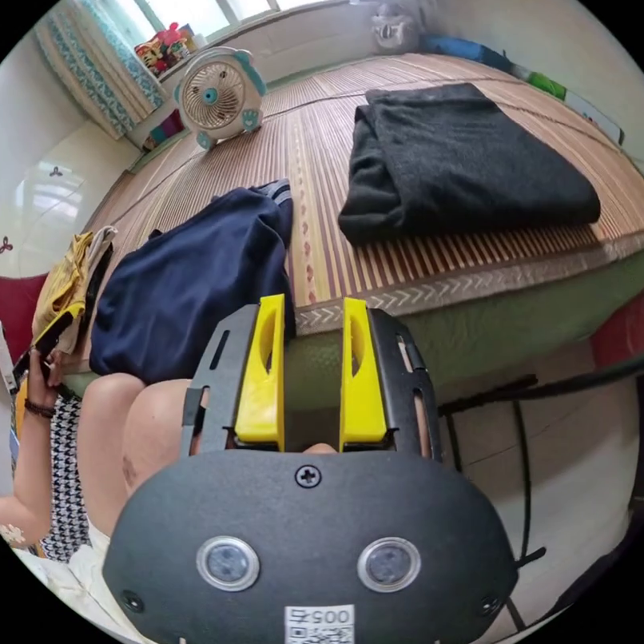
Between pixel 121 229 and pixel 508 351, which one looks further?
pixel 121 229

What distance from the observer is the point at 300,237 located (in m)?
0.305

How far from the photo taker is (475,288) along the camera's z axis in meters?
0.200

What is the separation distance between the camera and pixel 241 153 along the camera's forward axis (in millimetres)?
495

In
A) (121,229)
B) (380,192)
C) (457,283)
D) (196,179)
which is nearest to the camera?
(457,283)

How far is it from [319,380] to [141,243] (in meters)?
0.617

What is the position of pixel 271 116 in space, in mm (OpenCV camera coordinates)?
(-179, -727, 576)

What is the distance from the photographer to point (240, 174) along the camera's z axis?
0.436m

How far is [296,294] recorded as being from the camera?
27.5cm

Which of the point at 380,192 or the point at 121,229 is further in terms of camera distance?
the point at 121,229

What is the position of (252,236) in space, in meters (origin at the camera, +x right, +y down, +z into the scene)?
(-0.097, -0.119, 0.287)

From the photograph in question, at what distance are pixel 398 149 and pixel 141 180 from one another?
1515 mm

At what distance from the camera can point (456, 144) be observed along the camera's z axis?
0.727ft

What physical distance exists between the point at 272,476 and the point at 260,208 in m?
0.373

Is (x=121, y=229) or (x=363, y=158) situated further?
(x=121, y=229)

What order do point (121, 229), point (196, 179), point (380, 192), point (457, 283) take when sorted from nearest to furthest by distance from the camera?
1. point (457, 283)
2. point (380, 192)
3. point (196, 179)
4. point (121, 229)

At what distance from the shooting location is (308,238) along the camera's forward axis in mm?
299

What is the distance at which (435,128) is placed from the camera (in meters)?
0.245

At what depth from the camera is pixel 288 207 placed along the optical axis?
0.315 metres

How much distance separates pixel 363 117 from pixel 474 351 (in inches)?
17.81

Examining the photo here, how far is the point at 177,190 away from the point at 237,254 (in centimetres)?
48.9

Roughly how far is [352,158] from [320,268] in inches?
7.66

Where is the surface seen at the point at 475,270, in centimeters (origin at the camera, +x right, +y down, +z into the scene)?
(16.5, -5.3, 20.5)
